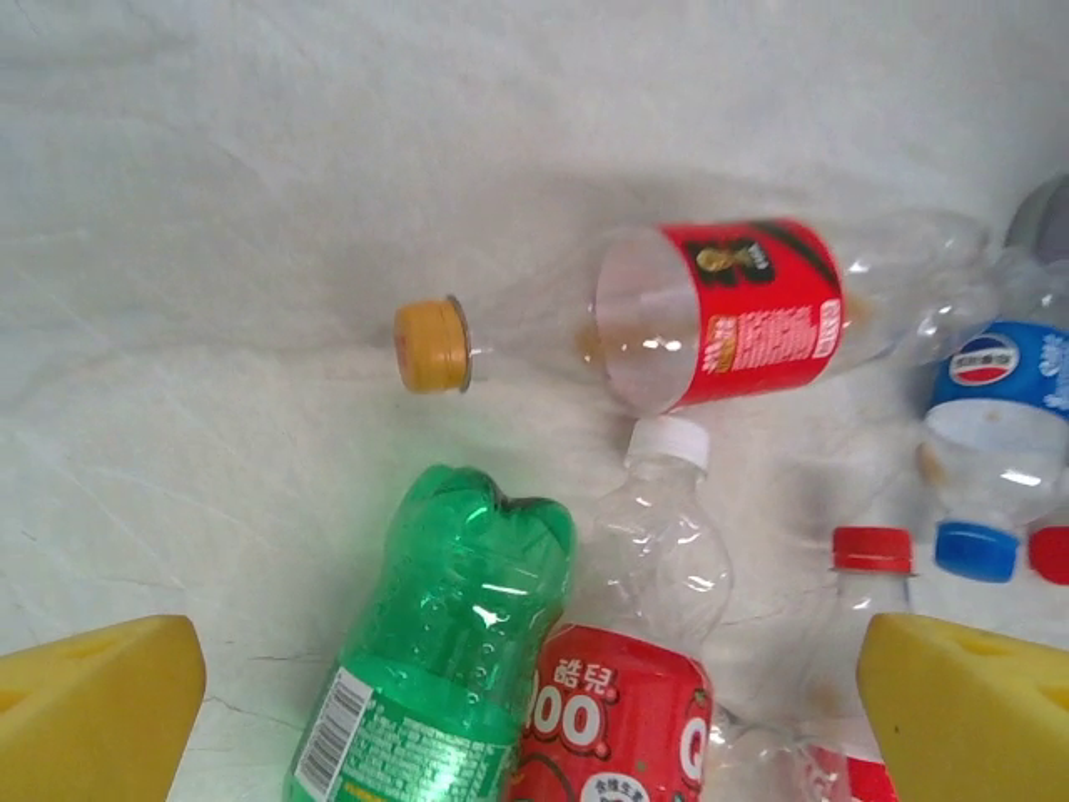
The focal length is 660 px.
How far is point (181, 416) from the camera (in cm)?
21.9
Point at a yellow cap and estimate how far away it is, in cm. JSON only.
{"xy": [430, 345], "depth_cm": 20.3}
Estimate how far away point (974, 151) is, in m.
0.384
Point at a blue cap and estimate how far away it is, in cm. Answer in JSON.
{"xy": [974, 548], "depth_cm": 28.2}
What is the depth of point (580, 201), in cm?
28.6
